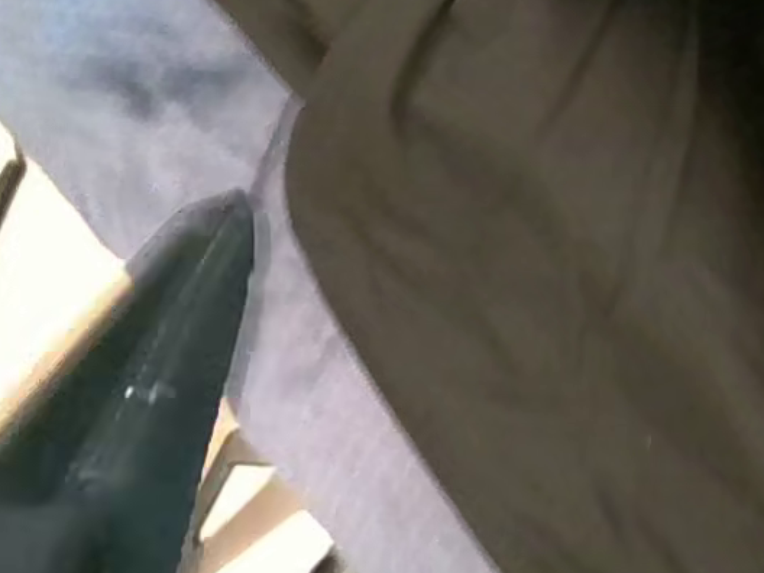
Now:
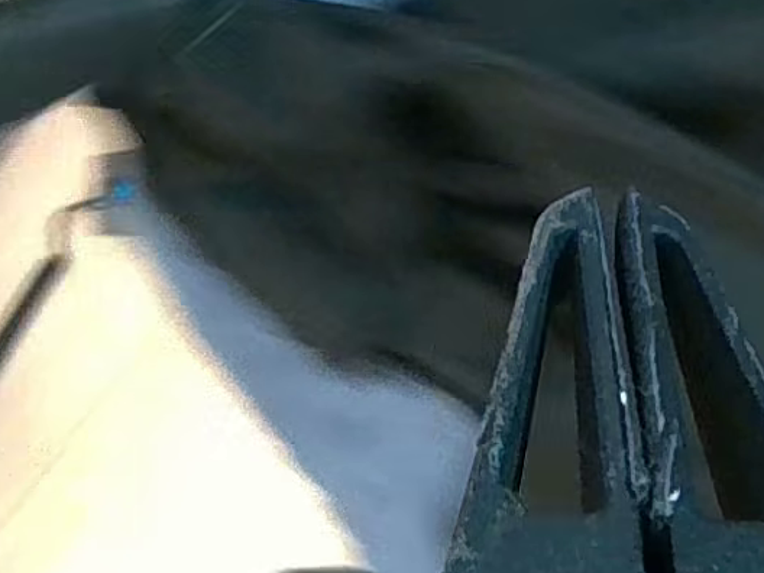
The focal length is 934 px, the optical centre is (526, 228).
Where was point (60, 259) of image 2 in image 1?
[20, 163]
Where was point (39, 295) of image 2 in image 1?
[9, 199]
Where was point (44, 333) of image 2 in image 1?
[17, 240]
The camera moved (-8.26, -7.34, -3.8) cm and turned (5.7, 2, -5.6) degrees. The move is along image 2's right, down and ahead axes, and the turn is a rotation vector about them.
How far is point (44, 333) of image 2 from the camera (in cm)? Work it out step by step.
Match in image 1: (17, 240)
Lens distortion: small
With the camera's turn undone = (17, 240) rotated by (-5.7, -2, 5.6) degrees = (-31, 282)
Shift in x = -31 - 44 = -75 px
Pixels from centre = -31 - 526 = -557 px
Depth = (focal length * move right - pixels from centre * move ahead) / shift = (934 * (-8.26) - (-557) * (-3.8)) / (-75) = (-7714.84 - 2116.6) / (-75) = -9831.44 / (-75) = 131.1 cm
